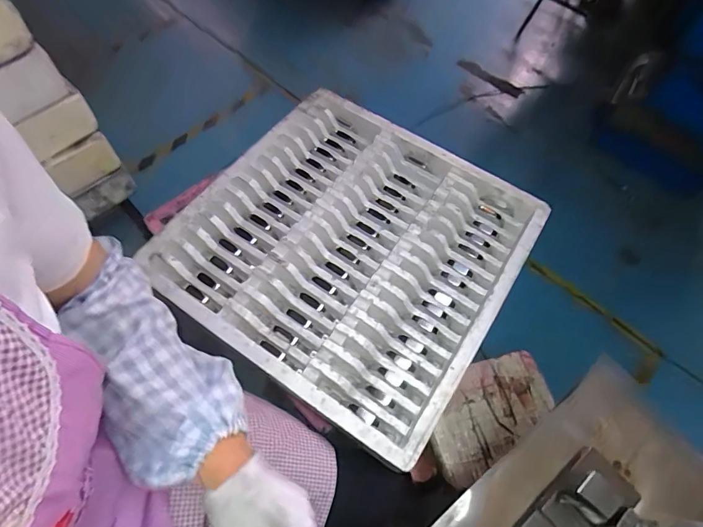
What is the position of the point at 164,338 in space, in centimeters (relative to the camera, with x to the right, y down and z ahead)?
(-18.3, 7.4, 40.0)

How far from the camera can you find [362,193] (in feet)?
2.62

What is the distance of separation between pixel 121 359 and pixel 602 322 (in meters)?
1.47

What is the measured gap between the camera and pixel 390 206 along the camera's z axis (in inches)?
31.48

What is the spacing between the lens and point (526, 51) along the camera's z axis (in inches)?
85.29

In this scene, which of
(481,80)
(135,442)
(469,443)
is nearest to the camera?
(135,442)

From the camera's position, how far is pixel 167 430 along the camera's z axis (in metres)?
0.36

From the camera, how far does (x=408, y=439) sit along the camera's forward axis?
572mm

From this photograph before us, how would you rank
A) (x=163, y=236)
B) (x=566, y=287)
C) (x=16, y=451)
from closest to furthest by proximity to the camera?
(x=16, y=451)
(x=163, y=236)
(x=566, y=287)

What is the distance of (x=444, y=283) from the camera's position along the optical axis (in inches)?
28.88

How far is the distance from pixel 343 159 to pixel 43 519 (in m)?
0.73

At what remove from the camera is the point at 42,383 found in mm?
254

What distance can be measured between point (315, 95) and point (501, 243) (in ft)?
1.61

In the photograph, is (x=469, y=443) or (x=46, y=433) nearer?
(x=46, y=433)

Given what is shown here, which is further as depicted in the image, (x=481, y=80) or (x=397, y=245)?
(x=481, y=80)

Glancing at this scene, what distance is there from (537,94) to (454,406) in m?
1.85

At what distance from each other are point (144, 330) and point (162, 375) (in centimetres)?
4.8

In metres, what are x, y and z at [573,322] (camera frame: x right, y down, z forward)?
(0.743, 0.198, 1.371)

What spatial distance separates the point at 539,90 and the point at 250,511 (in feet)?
7.51

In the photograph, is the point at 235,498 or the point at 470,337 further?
the point at 470,337

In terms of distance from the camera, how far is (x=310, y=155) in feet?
2.77

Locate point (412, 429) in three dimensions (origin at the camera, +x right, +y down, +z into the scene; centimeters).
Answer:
(8.6, 23.4, 57.6)

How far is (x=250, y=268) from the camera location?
724 mm
